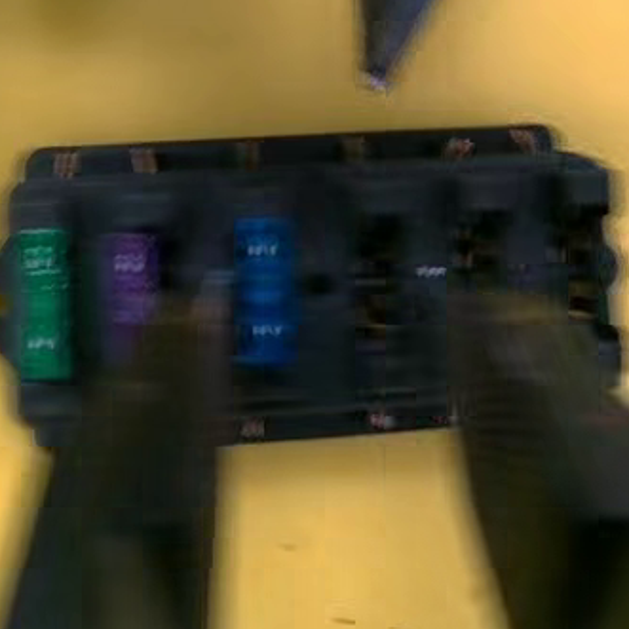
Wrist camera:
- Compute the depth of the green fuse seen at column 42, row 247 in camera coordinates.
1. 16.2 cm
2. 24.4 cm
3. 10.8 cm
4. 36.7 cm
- 3
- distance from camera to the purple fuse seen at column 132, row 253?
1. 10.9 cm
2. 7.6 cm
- 1
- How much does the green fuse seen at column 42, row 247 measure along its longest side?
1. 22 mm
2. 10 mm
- 1
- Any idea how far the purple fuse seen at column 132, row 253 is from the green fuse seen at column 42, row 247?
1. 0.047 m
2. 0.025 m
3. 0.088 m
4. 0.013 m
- 4
